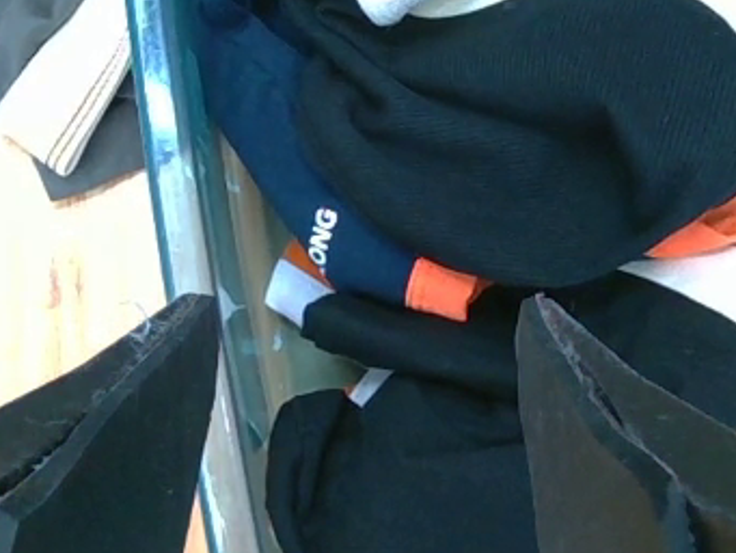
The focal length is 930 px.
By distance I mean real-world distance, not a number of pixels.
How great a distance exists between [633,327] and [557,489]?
0.157 meters

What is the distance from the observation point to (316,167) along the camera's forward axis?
0.281 metres

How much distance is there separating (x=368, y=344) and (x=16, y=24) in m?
0.171

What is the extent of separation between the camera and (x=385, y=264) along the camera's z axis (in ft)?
0.905

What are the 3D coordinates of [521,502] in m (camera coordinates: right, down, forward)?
(0.041, 0.060, 0.252)

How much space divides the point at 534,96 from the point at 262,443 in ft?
0.437

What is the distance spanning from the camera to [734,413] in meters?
0.256

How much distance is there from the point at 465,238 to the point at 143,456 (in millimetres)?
159

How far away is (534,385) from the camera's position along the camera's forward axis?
0.439ft

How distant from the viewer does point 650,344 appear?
25.9cm

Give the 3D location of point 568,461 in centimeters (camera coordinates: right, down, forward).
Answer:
(2.3, 2.1, 10.9)

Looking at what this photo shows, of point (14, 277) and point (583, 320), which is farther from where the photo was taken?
point (14, 277)

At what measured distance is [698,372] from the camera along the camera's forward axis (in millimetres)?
254

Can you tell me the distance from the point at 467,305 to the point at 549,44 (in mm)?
80

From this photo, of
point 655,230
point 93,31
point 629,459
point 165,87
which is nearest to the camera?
point 629,459

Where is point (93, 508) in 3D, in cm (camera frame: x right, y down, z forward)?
(-2.7, 2.3, 9.5)

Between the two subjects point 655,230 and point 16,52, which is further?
point 16,52

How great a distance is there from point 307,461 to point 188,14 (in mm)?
140

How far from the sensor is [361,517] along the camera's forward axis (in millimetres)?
263

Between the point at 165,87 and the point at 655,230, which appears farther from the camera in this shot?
the point at 165,87

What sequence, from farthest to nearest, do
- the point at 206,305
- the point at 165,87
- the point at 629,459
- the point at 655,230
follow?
the point at 165,87
the point at 655,230
the point at 206,305
the point at 629,459

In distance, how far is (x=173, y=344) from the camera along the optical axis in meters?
0.124

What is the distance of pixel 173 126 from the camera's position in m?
0.265
